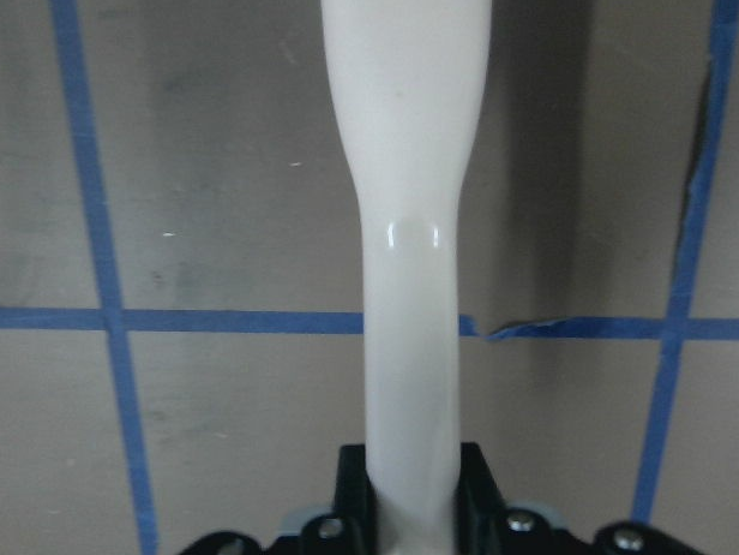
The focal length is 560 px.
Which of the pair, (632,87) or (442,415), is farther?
(632,87)

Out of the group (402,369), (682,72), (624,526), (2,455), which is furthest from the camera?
(2,455)

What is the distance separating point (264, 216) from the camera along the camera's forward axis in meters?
0.223

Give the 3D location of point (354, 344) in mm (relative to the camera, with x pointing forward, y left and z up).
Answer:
(240, 6, -29)

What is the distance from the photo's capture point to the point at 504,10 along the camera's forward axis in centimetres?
19.7

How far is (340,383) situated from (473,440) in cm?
6.7

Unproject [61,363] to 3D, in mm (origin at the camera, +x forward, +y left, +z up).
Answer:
(245, 136, -38)

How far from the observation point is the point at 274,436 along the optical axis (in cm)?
25.5

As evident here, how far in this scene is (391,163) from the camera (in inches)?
4.94

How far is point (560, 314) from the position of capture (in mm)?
234

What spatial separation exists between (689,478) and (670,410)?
39mm

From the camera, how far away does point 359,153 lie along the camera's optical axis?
0.130 meters

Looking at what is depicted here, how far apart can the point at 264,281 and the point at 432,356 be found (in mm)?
119

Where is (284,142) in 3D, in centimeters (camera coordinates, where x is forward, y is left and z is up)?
(21.4, 3.2, 5.2)

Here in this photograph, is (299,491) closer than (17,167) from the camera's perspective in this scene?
No

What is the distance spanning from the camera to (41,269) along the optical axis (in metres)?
0.231

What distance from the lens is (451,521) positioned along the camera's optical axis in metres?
0.135

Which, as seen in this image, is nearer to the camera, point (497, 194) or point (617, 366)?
point (497, 194)

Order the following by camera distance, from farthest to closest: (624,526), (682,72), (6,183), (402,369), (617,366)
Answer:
1. (617,366)
2. (6,183)
3. (682,72)
4. (402,369)
5. (624,526)

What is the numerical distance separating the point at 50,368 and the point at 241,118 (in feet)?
0.464

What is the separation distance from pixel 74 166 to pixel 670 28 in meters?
0.226

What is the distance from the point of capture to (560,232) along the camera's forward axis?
0.222 m
